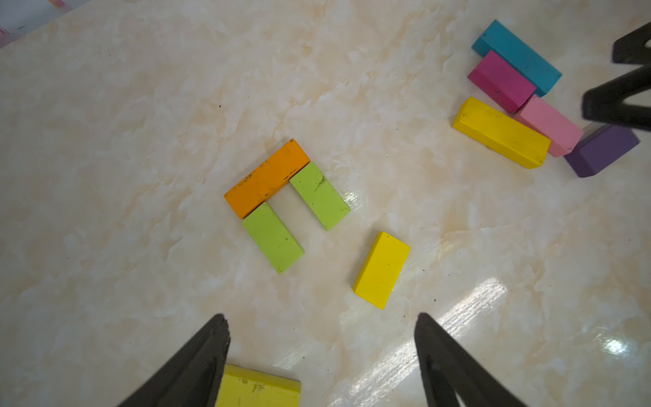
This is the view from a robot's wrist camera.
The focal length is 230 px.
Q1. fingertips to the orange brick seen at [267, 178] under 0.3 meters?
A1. Yes

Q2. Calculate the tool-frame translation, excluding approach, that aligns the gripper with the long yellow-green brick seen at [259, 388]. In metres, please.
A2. 0.055 left and 0.139 down

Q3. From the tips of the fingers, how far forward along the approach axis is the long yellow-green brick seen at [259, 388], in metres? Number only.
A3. 0.045

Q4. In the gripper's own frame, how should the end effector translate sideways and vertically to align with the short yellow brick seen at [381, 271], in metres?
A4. 0.055 right and 0.063 down

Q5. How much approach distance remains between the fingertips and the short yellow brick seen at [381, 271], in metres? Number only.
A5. 0.097

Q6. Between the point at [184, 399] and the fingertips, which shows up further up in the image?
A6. The fingertips

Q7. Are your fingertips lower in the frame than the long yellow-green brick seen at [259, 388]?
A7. No

